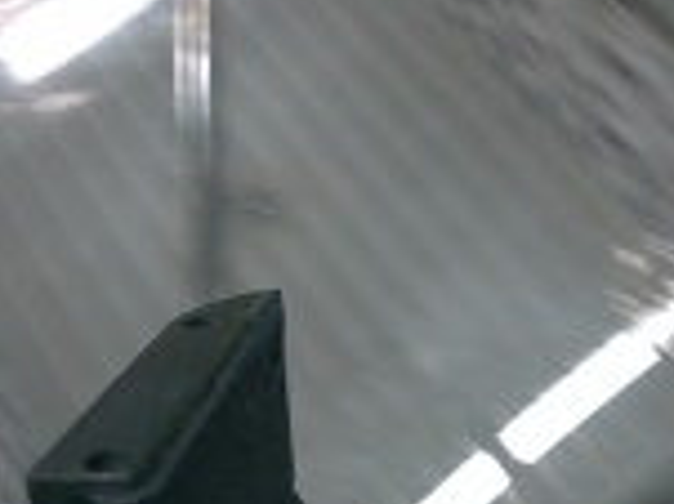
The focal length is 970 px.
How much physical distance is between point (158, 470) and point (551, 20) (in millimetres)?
217

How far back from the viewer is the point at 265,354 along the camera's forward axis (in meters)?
0.096

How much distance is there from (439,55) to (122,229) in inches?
3.77

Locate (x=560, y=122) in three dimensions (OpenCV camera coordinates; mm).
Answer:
(59, -34, 249)

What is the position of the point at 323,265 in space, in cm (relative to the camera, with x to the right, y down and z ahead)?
(-0.2, 0.3, 24.9)

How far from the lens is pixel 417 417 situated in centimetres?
22.7

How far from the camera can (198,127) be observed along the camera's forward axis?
27.5 cm

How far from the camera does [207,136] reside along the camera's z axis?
0.273m

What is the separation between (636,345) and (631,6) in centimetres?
9.5

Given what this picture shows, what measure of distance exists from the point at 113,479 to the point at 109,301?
19.4 cm

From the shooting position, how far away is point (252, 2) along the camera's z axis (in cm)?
29.0

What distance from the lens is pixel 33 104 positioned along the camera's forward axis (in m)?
0.291

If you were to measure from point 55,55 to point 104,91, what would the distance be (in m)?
0.021

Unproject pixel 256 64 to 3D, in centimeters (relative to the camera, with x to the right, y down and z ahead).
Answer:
(-2.1, -5.2, 28.0)

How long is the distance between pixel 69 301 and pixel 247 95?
7.2 cm

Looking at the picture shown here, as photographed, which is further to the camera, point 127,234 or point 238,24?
point 238,24

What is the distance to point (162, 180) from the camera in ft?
0.888

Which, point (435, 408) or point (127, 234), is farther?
point (127, 234)

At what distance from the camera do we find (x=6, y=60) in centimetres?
30.0

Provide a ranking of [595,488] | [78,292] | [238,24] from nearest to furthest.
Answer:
1. [595,488]
2. [78,292]
3. [238,24]

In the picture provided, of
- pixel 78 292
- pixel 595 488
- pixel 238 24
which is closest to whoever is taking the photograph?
pixel 595 488

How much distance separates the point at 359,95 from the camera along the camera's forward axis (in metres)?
0.268
